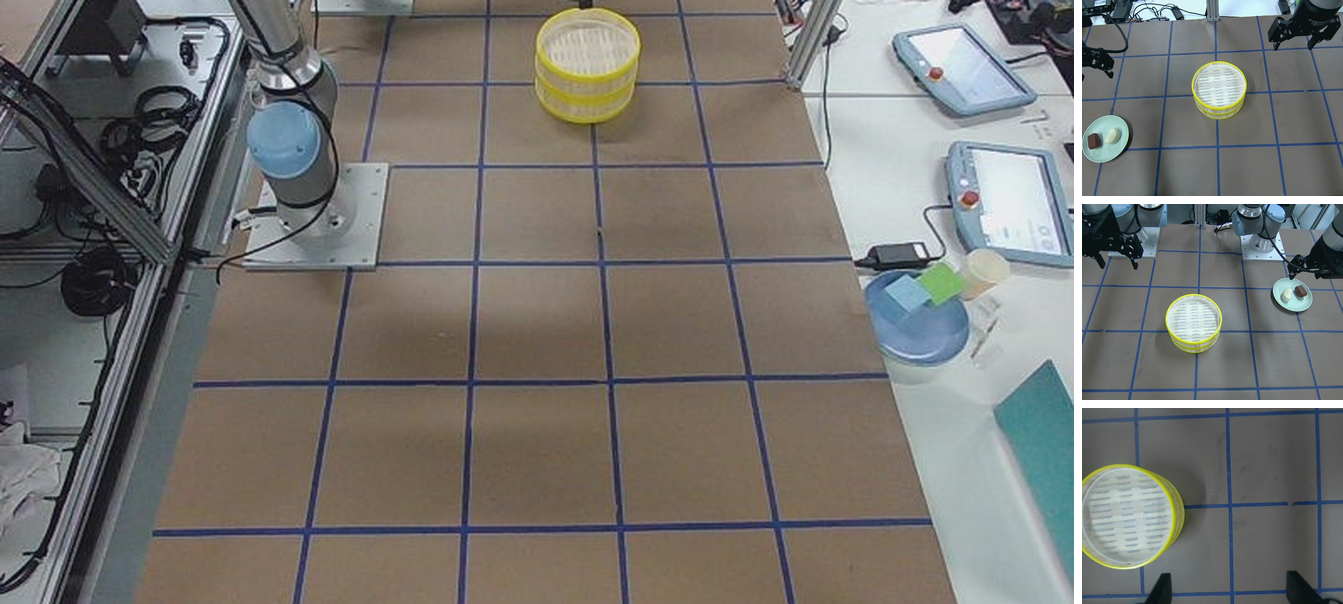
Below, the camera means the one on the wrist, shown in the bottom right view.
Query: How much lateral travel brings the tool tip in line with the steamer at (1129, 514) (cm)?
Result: 20.0 cm to the left
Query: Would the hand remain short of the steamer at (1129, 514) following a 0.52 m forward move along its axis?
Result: nope
